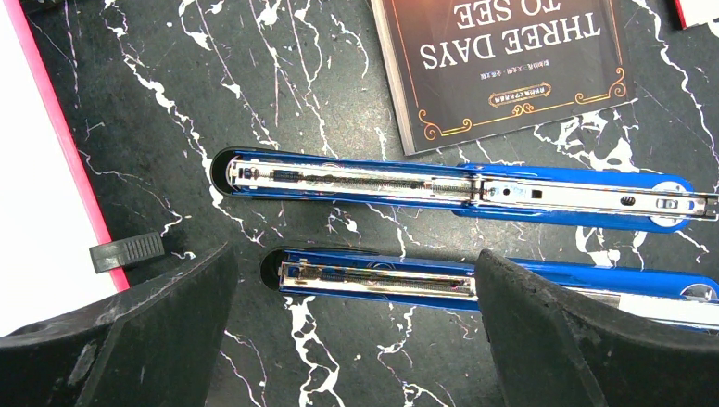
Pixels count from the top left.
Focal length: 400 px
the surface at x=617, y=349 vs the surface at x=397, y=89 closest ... the surface at x=617, y=349
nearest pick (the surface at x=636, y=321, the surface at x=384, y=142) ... the surface at x=636, y=321
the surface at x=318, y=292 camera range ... 0.22 meters
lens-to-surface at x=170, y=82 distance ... 0.23 meters
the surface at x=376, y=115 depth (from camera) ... 0.24 meters
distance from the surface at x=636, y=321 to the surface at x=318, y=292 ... 0.16 meters
